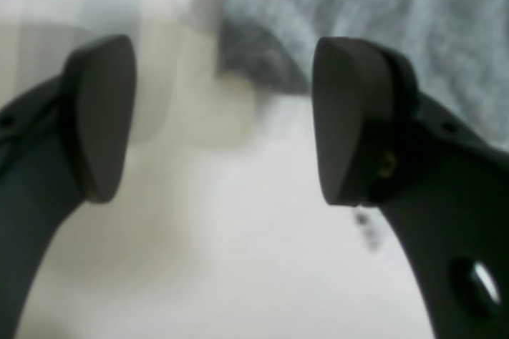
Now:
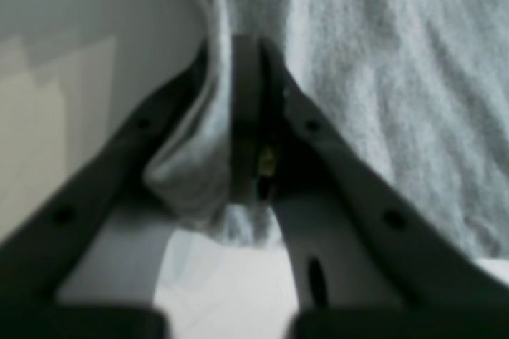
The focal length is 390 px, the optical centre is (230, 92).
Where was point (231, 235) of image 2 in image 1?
hidden
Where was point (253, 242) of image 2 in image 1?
hidden
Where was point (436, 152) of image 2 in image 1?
out of view
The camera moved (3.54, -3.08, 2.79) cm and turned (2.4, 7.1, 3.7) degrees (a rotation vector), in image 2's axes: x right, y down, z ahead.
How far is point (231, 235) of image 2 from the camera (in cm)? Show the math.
Same point in image 1: hidden, so can't triangulate
Depth by eye ≈ 10.4 cm
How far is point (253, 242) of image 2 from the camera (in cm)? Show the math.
Same point in image 1: hidden, so can't triangulate
Depth by eye ≈ 10.6 cm
